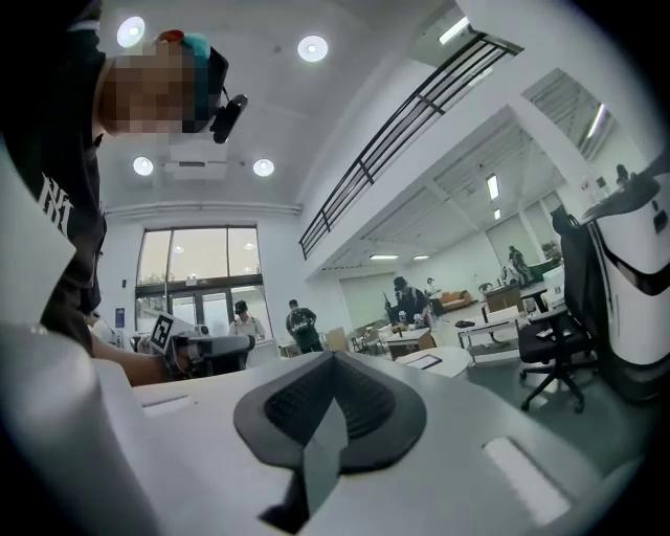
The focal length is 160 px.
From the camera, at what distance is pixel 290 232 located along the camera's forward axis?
16.770 feet

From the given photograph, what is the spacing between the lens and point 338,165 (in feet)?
11.19

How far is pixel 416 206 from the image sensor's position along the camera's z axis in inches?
112.34

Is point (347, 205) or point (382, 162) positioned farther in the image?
point (347, 205)

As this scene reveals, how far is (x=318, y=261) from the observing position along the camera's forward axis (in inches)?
156.18

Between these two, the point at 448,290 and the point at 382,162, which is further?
the point at 448,290

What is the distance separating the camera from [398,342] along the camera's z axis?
2235 mm

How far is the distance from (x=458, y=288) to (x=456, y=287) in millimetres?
61

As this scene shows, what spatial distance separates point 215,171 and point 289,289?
153.77 inches

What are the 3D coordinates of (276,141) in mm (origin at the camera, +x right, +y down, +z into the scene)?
(-1492, -3459, 3359)

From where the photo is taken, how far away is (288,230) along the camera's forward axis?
5.10m

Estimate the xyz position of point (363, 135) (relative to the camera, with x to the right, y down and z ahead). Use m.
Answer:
(0.629, -2.842, 2.653)

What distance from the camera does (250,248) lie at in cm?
451.1

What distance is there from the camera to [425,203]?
2.80m

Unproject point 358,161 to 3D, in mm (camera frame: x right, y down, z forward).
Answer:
(489, -2158, 2698)

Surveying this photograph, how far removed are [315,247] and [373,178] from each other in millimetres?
2378

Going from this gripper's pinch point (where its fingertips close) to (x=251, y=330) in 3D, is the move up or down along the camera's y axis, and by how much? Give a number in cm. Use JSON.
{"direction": "down", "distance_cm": 89.1}

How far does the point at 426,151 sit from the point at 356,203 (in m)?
1.40

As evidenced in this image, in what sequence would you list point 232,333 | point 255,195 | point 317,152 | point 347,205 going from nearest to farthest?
point 232,333 → point 347,205 → point 317,152 → point 255,195

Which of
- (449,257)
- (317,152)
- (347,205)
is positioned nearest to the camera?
(347,205)

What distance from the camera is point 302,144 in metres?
3.63

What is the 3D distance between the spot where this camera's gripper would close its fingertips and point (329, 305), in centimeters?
491.2

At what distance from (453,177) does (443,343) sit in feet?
11.33

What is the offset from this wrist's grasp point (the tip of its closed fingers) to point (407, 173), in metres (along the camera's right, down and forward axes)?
(1.008, -1.393, 1.711)

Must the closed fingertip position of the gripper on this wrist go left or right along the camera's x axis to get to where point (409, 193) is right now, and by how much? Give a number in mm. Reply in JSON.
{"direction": "right", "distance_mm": 1102}

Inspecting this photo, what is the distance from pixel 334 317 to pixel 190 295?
161.83 inches

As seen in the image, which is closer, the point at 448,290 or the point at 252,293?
the point at 252,293
